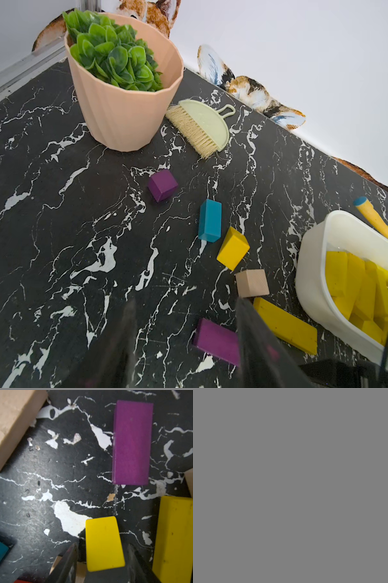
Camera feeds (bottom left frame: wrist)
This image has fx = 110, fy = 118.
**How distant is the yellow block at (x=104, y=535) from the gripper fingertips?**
1.7 cm

